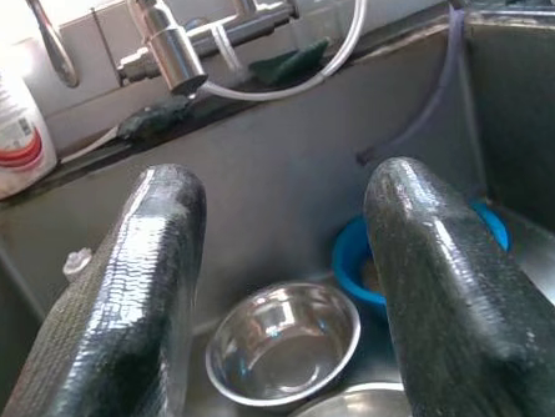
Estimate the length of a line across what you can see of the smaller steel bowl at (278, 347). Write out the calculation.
Actual size ≈ 14.3 cm
Edges: (211, 381), (356, 308)
Size in the image = √((356 - 211)² + (381 - 308)²) = 162 px
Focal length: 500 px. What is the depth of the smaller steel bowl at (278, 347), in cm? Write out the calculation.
Distance from the camera = focal length · actual size / size in the image = 500 · 14.3 / 162 = 44.1 cm
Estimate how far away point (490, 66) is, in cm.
46.2
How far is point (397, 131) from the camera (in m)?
0.52
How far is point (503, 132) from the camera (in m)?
0.48
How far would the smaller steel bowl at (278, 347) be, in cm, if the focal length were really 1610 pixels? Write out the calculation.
Distance from the camera = focal length · actual size / size in the image = 1610 · 14.3 / 162 = 142.1 cm
